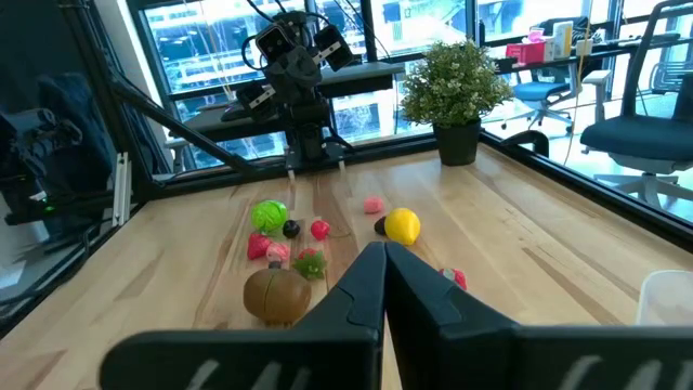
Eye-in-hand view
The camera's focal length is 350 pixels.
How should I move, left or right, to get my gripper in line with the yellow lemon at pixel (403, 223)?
right

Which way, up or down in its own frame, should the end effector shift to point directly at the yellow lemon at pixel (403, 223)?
down

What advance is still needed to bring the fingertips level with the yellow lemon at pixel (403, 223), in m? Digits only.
0.29

